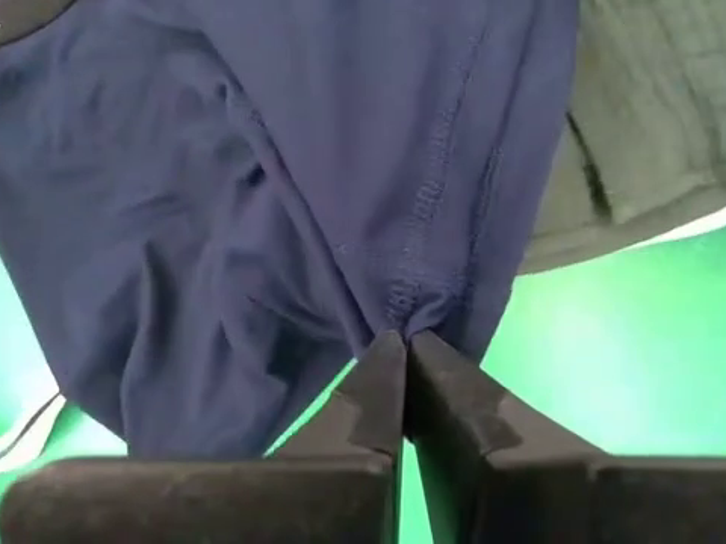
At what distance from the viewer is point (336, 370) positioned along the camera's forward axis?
23.8cm

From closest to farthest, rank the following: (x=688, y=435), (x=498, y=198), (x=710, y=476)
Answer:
(x=710, y=476) → (x=498, y=198) → (x=688, y=435)

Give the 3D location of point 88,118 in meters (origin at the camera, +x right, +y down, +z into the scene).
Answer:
(-0.143, -0.080, 0.251)

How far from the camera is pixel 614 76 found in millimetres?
160

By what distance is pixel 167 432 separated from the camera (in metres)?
0.253

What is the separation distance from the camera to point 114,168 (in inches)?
9.95

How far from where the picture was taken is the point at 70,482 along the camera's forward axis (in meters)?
0.034

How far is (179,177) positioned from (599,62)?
0.191m

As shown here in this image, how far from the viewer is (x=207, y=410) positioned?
9.73 inches

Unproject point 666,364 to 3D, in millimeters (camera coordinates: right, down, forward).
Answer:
(149, 46, 243)

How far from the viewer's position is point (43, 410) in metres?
0.265

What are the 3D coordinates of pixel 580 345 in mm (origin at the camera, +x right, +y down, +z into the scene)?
(108, 37, 247)

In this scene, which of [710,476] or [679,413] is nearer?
[710,476]

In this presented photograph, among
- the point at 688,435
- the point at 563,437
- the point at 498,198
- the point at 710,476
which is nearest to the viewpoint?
the point at 710,476

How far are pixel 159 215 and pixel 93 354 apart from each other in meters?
0.080

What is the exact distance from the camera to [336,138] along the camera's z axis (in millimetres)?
165

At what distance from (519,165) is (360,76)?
61 mm

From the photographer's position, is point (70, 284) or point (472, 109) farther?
point (70, 284)

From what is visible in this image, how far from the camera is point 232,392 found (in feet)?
0.797

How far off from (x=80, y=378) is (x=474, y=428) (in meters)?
0.250

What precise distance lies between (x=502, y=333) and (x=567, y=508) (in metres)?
0.214

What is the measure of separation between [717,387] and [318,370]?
0.195 m

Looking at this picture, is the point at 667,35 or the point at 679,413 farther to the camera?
the point at 679,413
